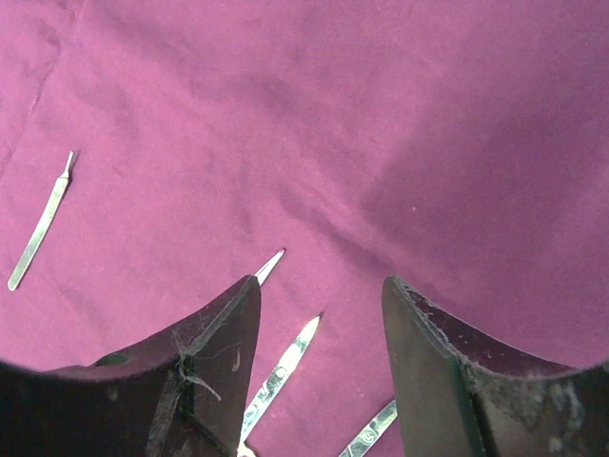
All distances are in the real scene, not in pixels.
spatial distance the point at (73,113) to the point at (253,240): 17cm
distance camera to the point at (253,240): 27cm
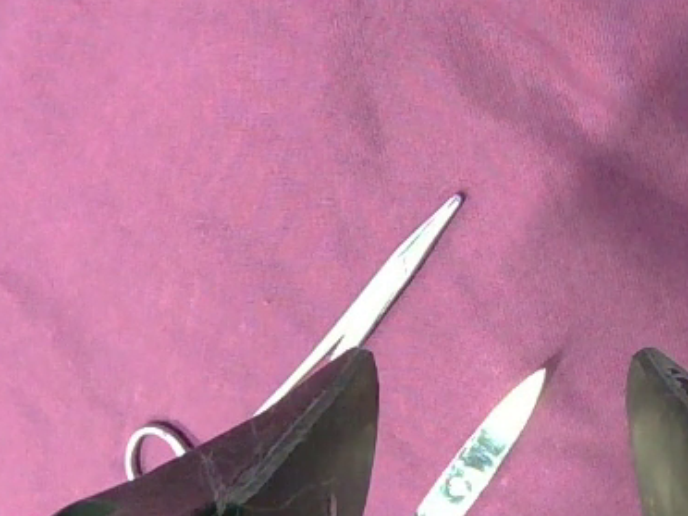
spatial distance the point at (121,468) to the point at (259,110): 14cm
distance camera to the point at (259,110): 22cm
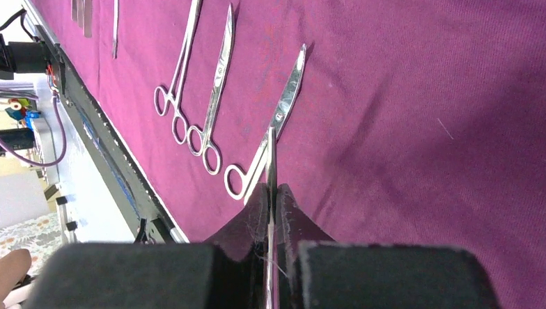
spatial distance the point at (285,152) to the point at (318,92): 5cm
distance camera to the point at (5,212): 217cm
